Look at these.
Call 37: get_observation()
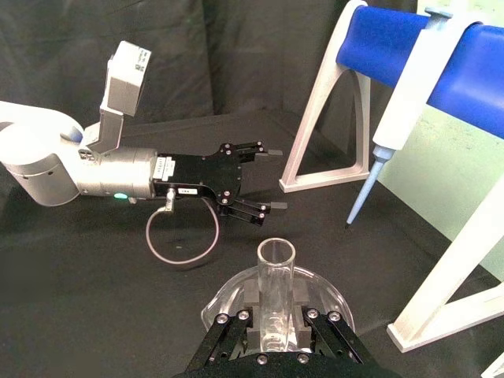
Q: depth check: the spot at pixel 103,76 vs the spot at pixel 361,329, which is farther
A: The spot at pixel 103,76
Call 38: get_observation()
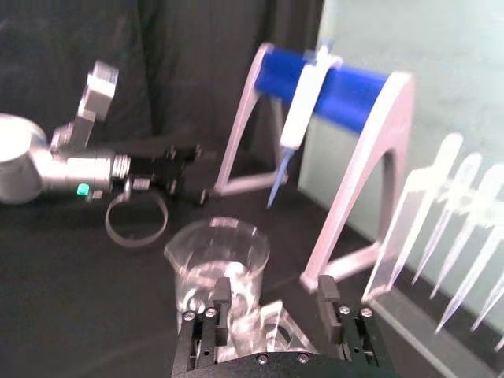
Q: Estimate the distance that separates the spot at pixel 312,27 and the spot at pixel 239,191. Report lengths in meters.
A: 0.546 m
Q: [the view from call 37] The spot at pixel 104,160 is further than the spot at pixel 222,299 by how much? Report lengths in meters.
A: 0.129 m
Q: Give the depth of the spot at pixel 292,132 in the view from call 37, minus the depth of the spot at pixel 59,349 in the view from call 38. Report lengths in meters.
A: 0.383 m
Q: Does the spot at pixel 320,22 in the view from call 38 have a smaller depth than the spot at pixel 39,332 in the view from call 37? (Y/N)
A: N
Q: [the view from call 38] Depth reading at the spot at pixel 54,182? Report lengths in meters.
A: 0.387 m
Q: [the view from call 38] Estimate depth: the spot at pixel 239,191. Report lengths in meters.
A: 0.631 m
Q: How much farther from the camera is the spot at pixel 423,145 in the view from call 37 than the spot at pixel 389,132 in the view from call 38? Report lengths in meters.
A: 0.434 m
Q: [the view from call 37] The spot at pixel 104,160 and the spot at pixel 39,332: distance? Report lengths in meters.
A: 0.186 m
